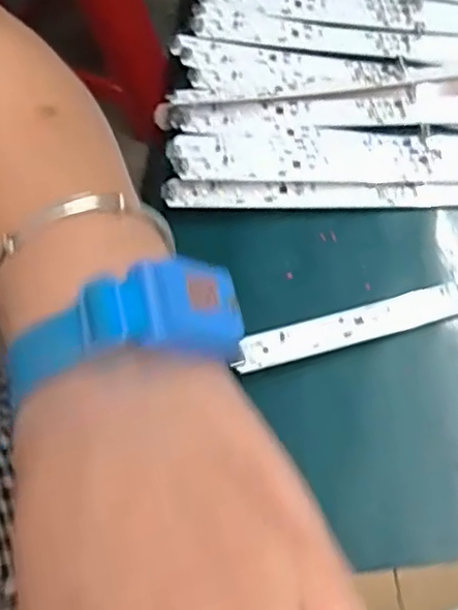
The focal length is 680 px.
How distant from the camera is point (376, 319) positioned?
362 millimetres

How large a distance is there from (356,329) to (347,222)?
68 millimetres

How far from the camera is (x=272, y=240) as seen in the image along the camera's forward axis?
38.9 centimetres

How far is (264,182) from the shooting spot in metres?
0.392

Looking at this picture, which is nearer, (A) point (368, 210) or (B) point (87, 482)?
(B) point (87, 482)

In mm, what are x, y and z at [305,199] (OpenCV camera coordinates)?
(45, -62, 394)

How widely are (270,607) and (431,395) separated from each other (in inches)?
7.32

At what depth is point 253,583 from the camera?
18.1cm

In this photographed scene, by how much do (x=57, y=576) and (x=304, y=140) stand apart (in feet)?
0.969

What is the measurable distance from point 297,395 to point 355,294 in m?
0.064

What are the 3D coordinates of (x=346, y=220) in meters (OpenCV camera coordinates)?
(0.069, -0.049, 0.391)

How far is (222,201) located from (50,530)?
242 mm

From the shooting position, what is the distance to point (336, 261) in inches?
15.00

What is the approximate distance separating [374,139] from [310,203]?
6.0 cm

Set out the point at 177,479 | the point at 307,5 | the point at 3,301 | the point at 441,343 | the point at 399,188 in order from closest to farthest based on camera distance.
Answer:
1. the point at 177,479
2. the point at 3,301
3. the point at 441,343
4. the point at 399,188
5. the point at 307,5

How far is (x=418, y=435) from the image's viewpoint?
0.335 meters

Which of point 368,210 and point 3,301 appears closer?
point 3,301

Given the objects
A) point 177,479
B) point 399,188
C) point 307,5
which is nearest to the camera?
point 177,479

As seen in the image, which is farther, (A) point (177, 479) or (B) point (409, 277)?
(B) point (409, 277)

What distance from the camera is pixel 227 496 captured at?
192 mm

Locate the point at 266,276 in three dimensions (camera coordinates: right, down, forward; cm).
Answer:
(2.1, -1.6, 38.0)

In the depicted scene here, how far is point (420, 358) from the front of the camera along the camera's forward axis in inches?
13.85

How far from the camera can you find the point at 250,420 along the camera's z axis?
0.686ft
